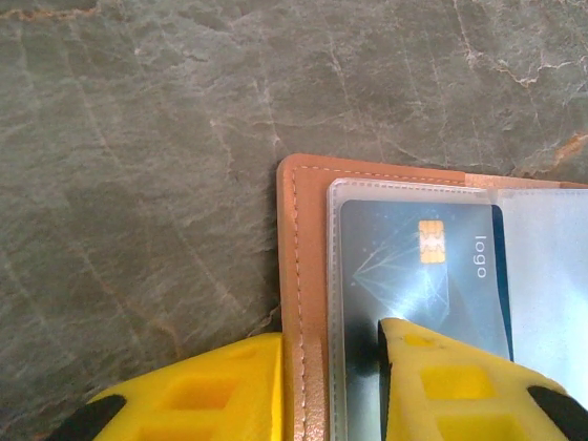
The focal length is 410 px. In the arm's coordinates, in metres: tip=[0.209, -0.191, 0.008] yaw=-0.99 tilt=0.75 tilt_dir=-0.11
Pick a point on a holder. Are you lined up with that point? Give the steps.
Holder: at (298, 252)
Spot straight below the gripper: (336, 342)
Offset right in the picture ~ -0.009 m
Offset up in the picture ~ 0.020 m
Picture right, in the arm's axes = (cos(yaw), sin(yaw)) = (cos(-0.99), sin(-0.99)) = (0.549, -0.836)
Picture up, in the arm's axes = (-sin(yaw), cos(yaw)) = (0.836, 0.549)
Move = offset right * picture right + offset up * picture up = -0.009 * (0.549, -0.836) + 0.020 * (0.836, 0.549) = (0.012, 0.019) m
Goal = tip + move = (0.209, -0.191) + (0.012, 0.019) = (0.221, -0.172) m
Length of the move = sqrt(0.012**2 + 0.019**2) = 0.022 m
Lined up (within 0.02 m)? 0.022 >= 0.02, so no
